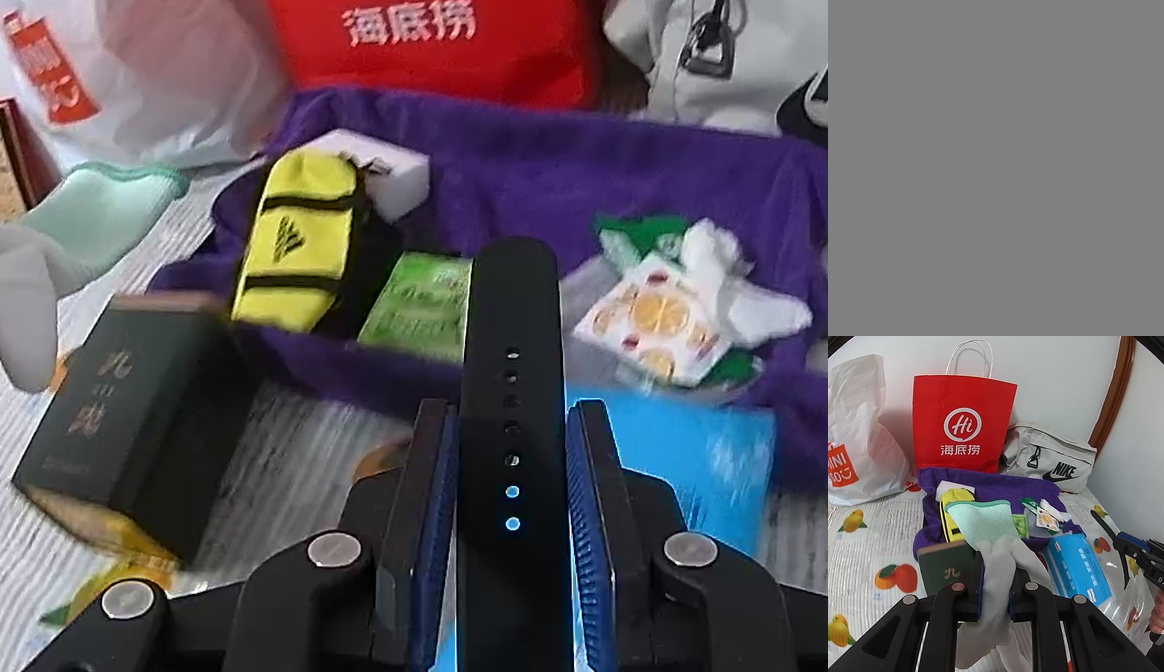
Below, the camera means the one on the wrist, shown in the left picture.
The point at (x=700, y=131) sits 14 inches from the camera.
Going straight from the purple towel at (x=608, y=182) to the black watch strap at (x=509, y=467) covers 12 inches.
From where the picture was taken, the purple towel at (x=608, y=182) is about 16 inches away.
